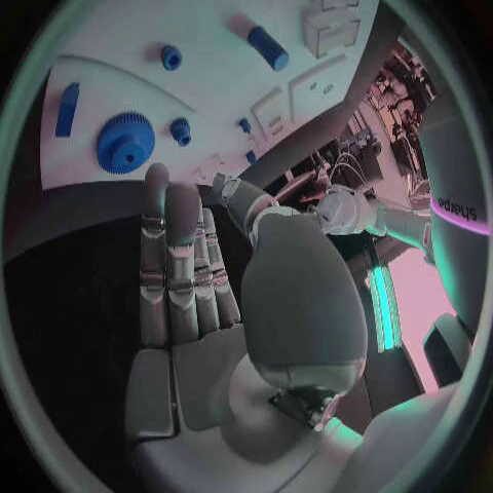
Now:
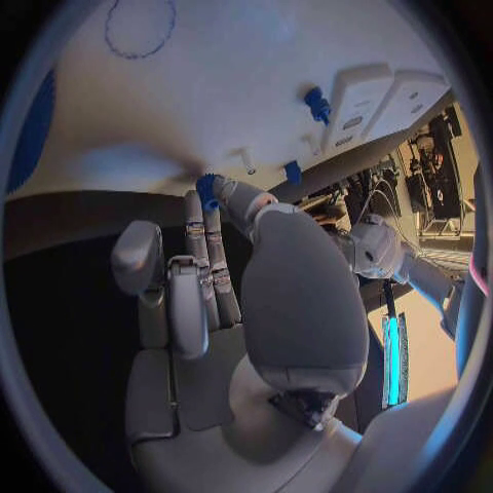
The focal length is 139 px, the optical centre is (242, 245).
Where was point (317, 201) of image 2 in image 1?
[303, 179]
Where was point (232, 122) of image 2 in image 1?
[208, 145]
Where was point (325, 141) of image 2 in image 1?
[264, 135]
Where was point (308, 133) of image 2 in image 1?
[250, 136]
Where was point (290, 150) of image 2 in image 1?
[243, 147]
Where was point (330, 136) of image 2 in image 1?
[264, 132]
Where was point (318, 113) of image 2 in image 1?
[244, 130]
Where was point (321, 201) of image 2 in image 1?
[307, 178]
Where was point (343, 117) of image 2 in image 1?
[266, 122]
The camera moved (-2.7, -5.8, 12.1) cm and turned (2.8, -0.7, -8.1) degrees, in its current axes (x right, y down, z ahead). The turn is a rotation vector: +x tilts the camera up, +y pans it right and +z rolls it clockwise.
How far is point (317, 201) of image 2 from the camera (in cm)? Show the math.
Same point in image 1: (303, 179)
Lens distortion: too large to triangulate
Depth: about 131.1 cm
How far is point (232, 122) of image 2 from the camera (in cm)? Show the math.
Same point in image 1: (208, 145)
Lens distortion: too large to triangulate
Depth: about 7.7 cm
